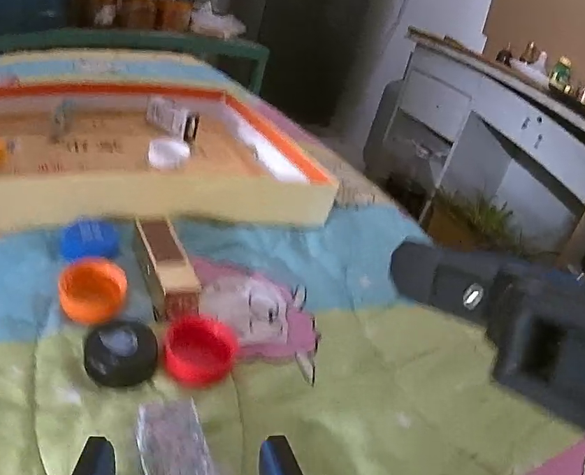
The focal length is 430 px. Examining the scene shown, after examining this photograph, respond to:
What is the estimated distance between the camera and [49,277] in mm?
181

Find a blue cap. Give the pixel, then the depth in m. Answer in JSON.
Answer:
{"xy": [90, 239], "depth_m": 0.195}

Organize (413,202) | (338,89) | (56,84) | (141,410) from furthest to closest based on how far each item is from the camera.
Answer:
(338,89)
(413,202)
(56,84)
(141,410)

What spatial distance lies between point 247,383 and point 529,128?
4.097ft

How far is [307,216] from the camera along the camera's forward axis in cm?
29.4

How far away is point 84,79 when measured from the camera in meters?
0.51

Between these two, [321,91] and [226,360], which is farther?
[321,91]

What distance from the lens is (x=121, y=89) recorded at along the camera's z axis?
1.290 feet

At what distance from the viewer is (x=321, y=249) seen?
280mm

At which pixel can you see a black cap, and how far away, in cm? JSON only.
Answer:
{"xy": [120, 352], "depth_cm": 14.6}

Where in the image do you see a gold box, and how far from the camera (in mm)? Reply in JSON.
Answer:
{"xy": [165, 265], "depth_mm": 189}

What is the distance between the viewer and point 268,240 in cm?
26.4

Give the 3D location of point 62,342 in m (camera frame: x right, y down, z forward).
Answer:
(-0.093, 0.041, 0.153)

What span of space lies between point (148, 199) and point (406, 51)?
227.1 cm

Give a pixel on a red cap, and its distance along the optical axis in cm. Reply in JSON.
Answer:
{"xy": [200, 348], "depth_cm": 17.3}

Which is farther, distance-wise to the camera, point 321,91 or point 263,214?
point 321,91

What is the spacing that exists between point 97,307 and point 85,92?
0.30 meters

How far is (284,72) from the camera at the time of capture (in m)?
2.19

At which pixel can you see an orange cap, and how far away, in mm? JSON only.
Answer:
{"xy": [91, 288], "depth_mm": 179}

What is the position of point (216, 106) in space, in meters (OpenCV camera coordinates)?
(-0.075, -0.143, 0.445)

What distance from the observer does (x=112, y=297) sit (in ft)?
0.58

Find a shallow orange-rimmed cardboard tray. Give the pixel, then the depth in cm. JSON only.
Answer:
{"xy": [96, 197], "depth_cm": 21.5}

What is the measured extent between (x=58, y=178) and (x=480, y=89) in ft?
4.45
